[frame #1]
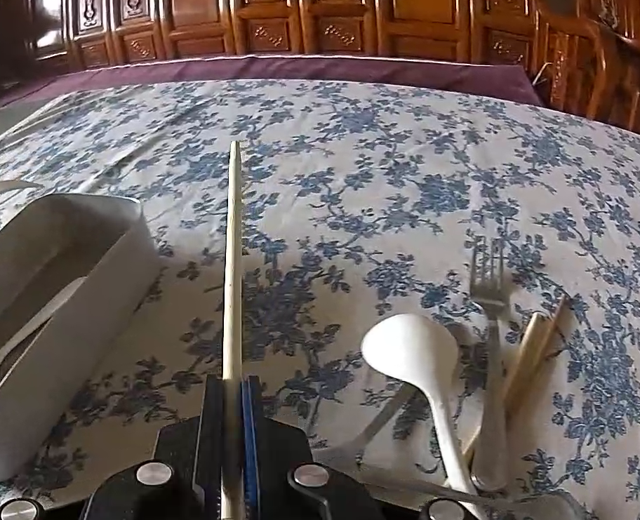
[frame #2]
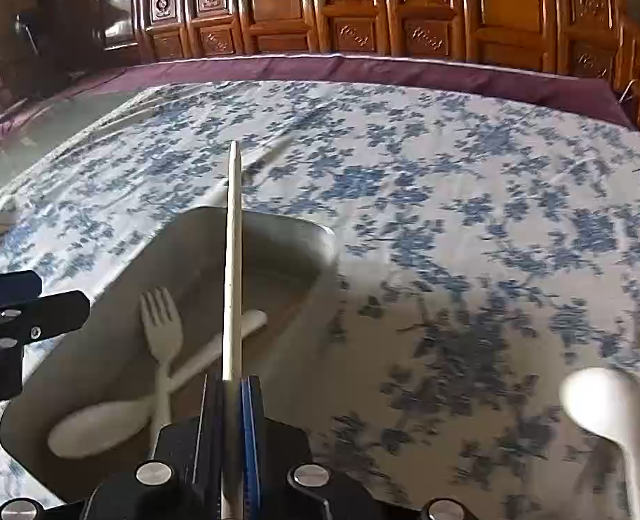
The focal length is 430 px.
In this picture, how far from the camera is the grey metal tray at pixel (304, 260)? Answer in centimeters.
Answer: 28.8
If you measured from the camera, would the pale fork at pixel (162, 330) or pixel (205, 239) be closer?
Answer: pale fork at pixel (162, 330)
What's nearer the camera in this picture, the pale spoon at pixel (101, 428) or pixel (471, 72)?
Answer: pale spoon at pixel (101, 428)
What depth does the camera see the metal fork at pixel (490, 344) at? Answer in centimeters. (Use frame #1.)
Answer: 24.7
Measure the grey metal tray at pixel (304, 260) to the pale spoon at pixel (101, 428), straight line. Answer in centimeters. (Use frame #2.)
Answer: 16.6
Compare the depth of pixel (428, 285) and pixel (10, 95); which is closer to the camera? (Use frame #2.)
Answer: pixel (428, 285)
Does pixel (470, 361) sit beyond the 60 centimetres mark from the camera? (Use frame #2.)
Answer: No
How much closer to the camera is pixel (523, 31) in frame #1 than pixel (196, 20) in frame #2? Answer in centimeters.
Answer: 33.4
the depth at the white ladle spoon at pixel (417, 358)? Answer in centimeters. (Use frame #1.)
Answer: 21.9
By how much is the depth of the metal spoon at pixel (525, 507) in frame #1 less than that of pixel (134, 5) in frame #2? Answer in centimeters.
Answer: 120.0
